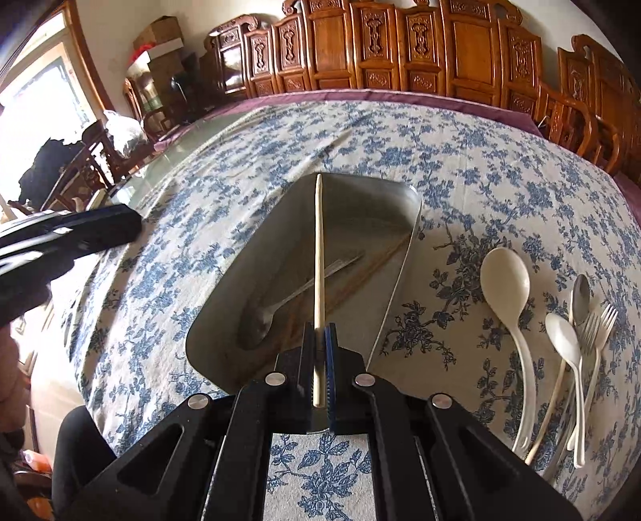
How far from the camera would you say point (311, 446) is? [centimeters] It's about 14.3 centimeters away.
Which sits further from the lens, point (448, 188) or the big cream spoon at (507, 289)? It's point (448, 188).
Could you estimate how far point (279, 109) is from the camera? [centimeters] 56.5 centimeters, roughly.
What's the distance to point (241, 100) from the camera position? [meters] Roughly 1.300 meters from the viewpoint.
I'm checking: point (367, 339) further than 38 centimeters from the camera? No.
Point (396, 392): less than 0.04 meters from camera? No.
